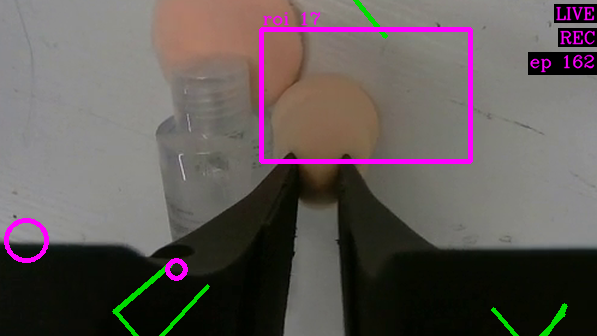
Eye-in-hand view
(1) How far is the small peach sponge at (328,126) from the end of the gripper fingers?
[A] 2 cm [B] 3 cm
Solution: A
